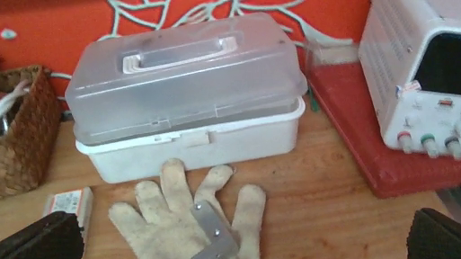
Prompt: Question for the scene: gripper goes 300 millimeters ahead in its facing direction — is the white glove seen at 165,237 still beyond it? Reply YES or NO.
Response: NO.

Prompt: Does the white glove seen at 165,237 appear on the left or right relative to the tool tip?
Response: Left.

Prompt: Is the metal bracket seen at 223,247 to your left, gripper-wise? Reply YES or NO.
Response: YES.

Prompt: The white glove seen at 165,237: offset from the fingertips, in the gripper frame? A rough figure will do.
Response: 8 centimeters to the left, 22 centimeters down and 19 centimeters forward.

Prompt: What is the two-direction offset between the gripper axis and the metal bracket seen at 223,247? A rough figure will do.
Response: 2 centimeters to the left and 20 centimeters down.

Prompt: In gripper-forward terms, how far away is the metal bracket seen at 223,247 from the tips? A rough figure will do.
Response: 17 centimeters.

